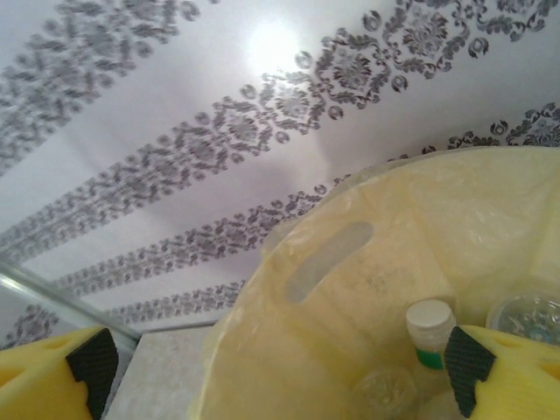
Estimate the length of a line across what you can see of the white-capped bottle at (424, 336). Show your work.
Real size ≈ 5.8 cm
Edge pixels: (418, 360), (436, 299)
Size in the image = √((436 − 418)² + (360 − 299)²) = 64 px
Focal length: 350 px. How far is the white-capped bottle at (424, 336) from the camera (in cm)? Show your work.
Distance from the camera = focal length × real size ÷ size in the image = 350 × 5.8 ÷ 64 = 31.7 cm
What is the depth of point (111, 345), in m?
0.093
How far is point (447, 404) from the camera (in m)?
0.291
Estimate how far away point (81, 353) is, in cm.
7.8
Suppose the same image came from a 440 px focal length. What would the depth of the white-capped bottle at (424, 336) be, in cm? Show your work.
Distance from the camera = focal length × real size ÷ size in the image = 440 × 5.8 ÷ 64 = 39.9 cm
